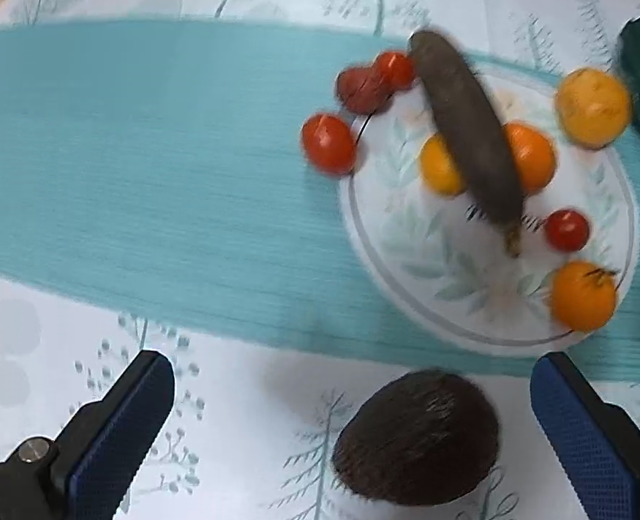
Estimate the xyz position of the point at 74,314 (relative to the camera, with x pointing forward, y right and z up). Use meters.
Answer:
(0.227, -0.139, -0.033)

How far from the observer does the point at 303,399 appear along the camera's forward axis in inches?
8.43

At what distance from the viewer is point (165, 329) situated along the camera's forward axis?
225 mm

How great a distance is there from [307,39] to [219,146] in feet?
0.35

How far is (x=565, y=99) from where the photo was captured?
24.7 cm

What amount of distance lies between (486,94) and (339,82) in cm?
8.9

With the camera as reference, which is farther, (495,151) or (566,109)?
(566,109)

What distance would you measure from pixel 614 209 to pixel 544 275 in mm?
79

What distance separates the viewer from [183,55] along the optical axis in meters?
0.29

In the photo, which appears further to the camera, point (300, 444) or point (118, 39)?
point (118, 39)

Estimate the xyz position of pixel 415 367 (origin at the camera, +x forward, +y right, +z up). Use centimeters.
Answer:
(21.9, 4.8, -5.5)

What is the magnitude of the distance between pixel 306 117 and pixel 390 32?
4.04 inches

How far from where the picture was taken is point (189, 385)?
216 mm

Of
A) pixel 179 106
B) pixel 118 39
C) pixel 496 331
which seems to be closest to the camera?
pixel 496 331

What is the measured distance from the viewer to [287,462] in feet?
0.67

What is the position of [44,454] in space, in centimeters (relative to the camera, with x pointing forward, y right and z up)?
(6.8, -5.3, -3.8)

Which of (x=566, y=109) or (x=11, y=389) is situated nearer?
(x=11, y=389)

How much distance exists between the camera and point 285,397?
0.21 meters

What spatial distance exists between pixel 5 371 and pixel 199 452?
0.13 m

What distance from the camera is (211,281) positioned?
9.23 inches

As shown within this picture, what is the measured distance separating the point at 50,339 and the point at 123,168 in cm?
11.3

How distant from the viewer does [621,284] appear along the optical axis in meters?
0.23

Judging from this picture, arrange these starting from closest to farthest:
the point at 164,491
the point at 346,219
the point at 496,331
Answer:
the point at 164,491 → the point at 496,331 → the point at 346,219
